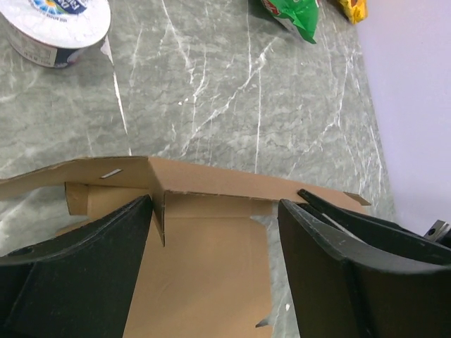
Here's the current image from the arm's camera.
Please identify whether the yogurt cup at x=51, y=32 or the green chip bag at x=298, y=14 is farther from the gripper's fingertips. The green chip bag
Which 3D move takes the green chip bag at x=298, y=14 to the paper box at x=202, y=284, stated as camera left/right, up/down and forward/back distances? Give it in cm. 13.4 centimeters left, 35.9 centimeters down, 10.6 centimeters back
